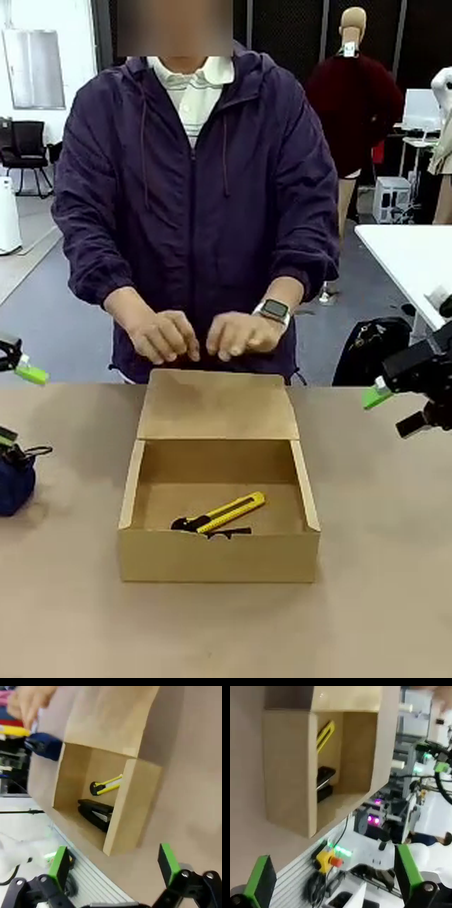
Q: Depth reading at the stapler near (324, 781)? Use a full sentence.
A: The estimated depth of the stapler near (324, 781) from the camera is 42.8 centimeters.
Q: How much distance separates the camera from the knife near (324, 734)? Use a full sentence.
A: The knife near (324, 734) sits 43.4 centimeters from the camera.
Q: Tell me how far into the scene point (426, 718) sits, measured from the camera. Use a full sentence.
A: The estimated depth of point (426, 718) from the camera is 203.0 centimeters.
Q: For this image, determine the depth of point (288, 833). Use a full sentence.
A: As far as I can tell, point (288, 833) is 41.6 centimeters from the camera.
Q: What's the z-distance of point (284, 863) from the camera? Use a full sentence.
A: The picture puts point (284, 863) at a depth of 43.0 centimeters.
Q: Find the distance between point (341, 802) and the camera. Use a full sentence.
A: The z-distance from the camera to point (341, 802) is 44.6 centimeters.
Q: From the camera, how far is point (245, 722)? Use a full sentence.
A: Point (245, 722) appears at a camera distance of 26.3 centimeters.
